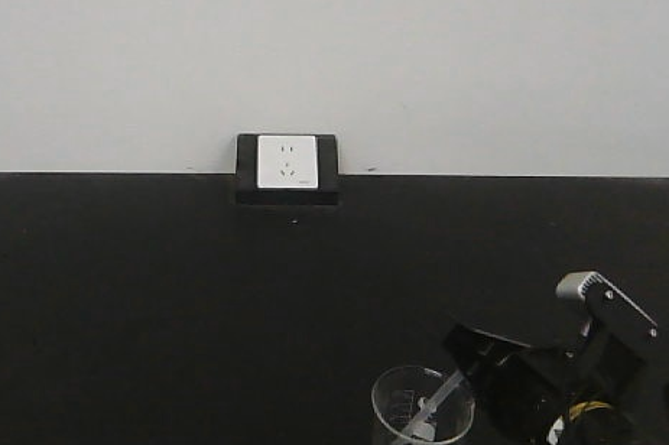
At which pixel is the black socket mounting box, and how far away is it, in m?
(328, 192), 0.992 m
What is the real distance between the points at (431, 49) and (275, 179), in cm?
28.4
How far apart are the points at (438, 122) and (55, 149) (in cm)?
57.1
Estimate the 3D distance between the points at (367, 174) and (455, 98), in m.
0.171
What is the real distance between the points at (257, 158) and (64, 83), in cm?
29.8
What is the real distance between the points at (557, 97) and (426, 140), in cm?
19.6
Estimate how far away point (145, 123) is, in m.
1.047
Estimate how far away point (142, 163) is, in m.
1.077
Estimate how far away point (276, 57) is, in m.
1.003
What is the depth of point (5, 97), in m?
1.035
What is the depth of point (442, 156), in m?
1.062
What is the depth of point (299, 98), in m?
1.034
